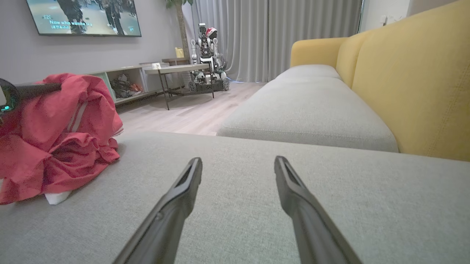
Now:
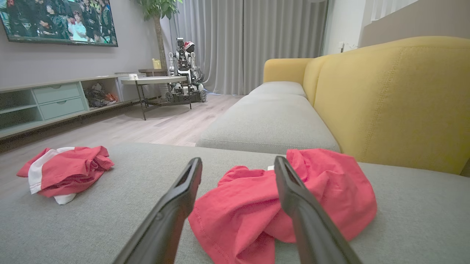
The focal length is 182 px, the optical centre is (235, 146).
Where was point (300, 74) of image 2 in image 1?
[333, 55]
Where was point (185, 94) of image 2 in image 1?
[207, 82]
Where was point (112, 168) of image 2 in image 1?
[118, 161]
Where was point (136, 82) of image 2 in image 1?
[158, 71]
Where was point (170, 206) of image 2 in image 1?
on the gripper
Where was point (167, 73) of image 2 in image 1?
[190, 61]
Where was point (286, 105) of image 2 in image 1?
[320, 88]
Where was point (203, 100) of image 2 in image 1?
[226, 89]
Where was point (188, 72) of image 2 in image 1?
[210, 60]
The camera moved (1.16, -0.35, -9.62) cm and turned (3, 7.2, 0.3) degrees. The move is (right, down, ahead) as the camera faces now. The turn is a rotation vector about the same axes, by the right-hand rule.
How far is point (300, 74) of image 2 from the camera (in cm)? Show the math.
Same point in image 1: (333, 55)
Lens distortion: small
Without the rotation = (333, 55) rotated by (-3, -7.2, -0.3) degrees = (303, 71)
Shift in x = 303 - 300 = 3 px, too small to triangulate
Estimated depth ≈ 253.9 cm
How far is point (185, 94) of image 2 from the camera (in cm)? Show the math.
Same point in image 1: (207, 82)
Lens distortion: small
Without the rotation = (207, 82) rotated by (-3, -7.2, -0.3) degrees = (183, 91)
Shift in y = 91 - 94 = -3 px, too small to triangulate
Estimated depth ≈ 297.8 cm
